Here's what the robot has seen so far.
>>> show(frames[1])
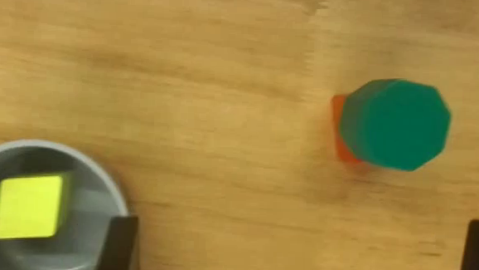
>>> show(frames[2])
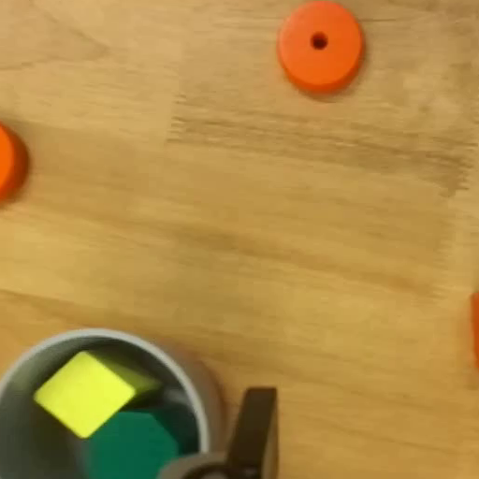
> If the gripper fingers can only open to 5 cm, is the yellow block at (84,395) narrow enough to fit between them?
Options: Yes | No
Yes
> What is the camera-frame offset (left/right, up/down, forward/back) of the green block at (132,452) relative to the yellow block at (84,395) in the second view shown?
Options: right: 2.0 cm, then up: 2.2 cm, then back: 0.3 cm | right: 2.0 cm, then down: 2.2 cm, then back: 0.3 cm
right: 2.0 cm, then down: 2.2 cm, then back: 0.3 cm
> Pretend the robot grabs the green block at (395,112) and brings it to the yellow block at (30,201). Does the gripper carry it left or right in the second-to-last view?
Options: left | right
left
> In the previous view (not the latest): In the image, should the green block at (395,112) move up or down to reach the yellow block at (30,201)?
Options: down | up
down
